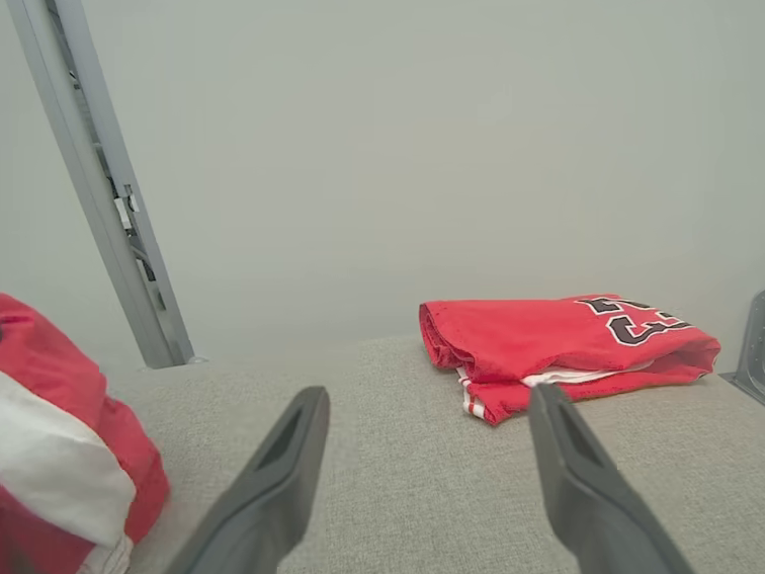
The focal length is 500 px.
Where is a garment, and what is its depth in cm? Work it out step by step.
Pixel: (600, 344)
Endpoints: (434, 363), (718, 352)
Size in pixels = √((718 - 434)² + (363 - 352)²) = 284 px
Physical size ≈ 21.8 cm
Distance from the camera = focal length × physical size / size in pixels = 500 × 21.8 / 284 = 38.4 cm
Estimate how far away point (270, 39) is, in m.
0.593
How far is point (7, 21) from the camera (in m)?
0.537
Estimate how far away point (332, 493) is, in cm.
28.2
